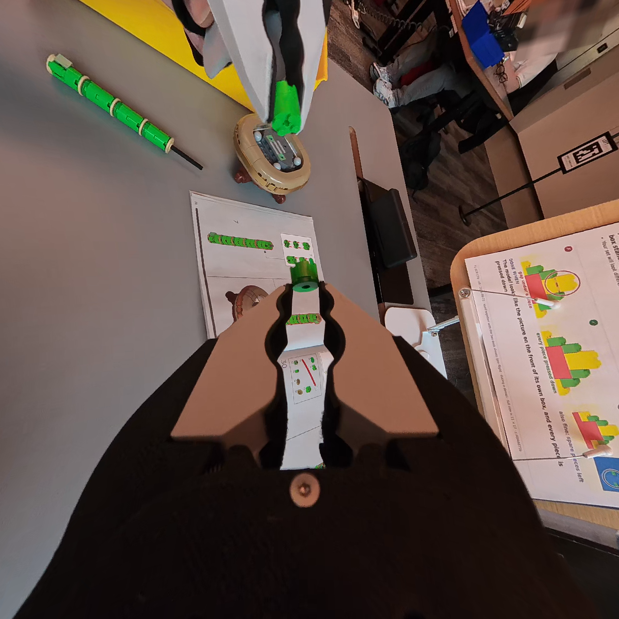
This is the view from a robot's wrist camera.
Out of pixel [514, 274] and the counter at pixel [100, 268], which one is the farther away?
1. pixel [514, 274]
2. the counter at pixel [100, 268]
1
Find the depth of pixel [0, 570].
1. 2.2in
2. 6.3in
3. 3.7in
2
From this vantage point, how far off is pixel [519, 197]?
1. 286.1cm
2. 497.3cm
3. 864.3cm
2
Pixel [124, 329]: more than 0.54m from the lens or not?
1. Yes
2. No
2
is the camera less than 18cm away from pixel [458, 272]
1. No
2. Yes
1
